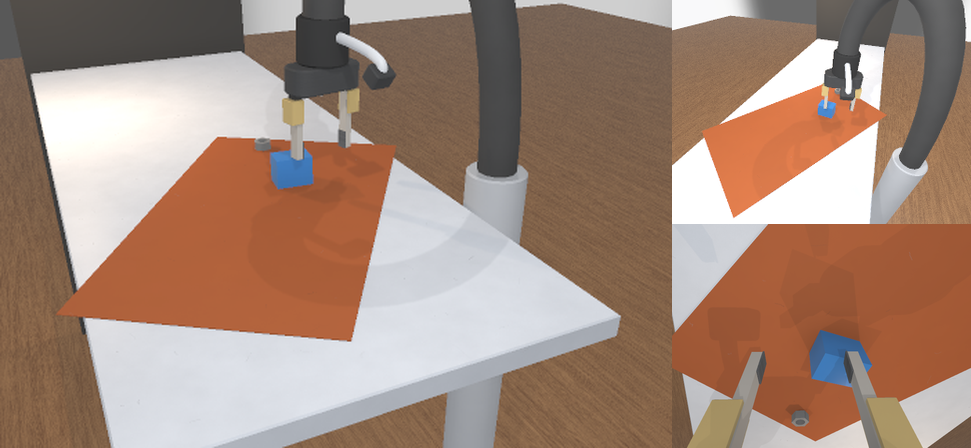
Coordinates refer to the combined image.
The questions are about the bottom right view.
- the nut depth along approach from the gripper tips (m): 0.034
